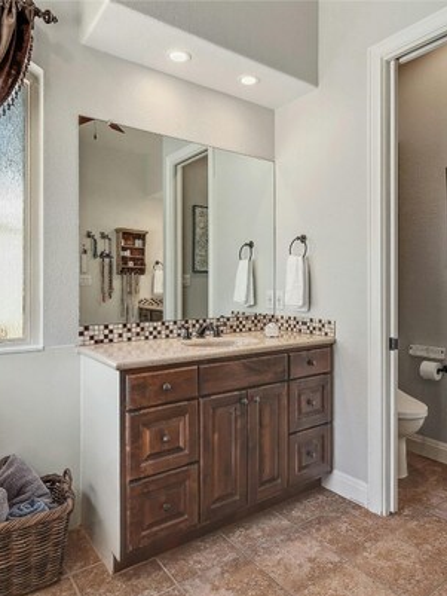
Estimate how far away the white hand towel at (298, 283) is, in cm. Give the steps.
Opposite edges: (297, 255), (296, 310)
Real size ≈ 31.6 cm
Size in the image = sqrt((297 - 296)^2 + (310 - 255)^2) = 55 px
Focal length ≈ 450 px
Depth = focal length * real size / size in the image = 450 * 31.6 / 55 = 258.5 cm
